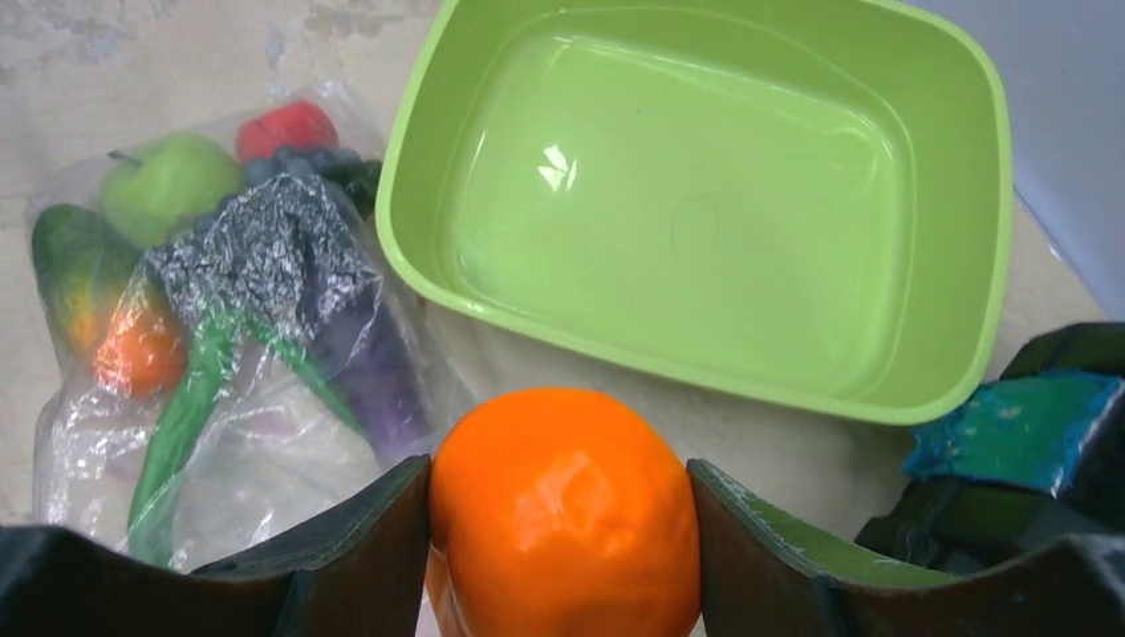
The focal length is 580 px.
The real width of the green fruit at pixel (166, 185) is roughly 7.1 cm.
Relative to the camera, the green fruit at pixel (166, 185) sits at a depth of 31.6 cm.
